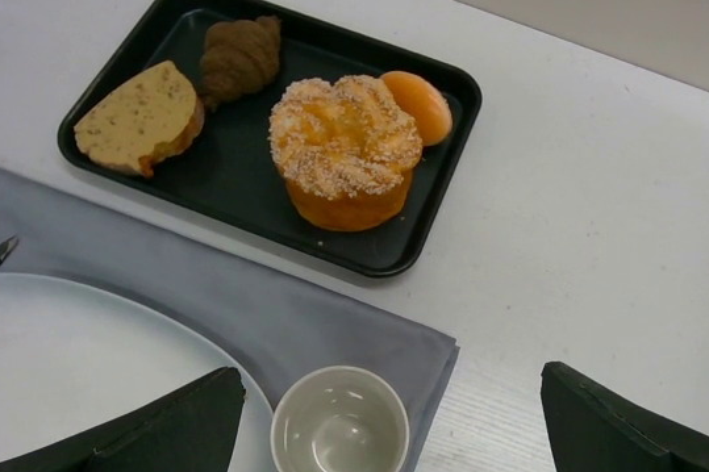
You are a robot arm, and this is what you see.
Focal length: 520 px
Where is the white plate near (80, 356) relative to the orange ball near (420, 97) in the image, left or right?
left

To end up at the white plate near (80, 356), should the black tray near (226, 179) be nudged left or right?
left

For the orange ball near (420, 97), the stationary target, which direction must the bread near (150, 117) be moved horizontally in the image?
right

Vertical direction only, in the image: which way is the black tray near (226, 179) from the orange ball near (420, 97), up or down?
down

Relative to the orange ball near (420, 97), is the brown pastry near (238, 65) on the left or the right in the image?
left

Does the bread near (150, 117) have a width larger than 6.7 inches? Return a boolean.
false

